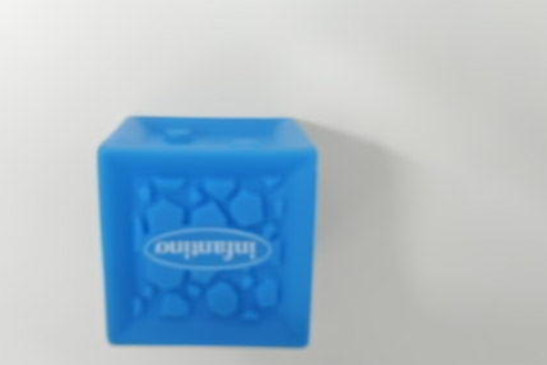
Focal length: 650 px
Judging by the image, how wide do you think the blue cube is, in cm? Answer in JSON. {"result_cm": 5.4}
distance from camera to the blue cube, in cm? Answer in JSON. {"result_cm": 16.5}
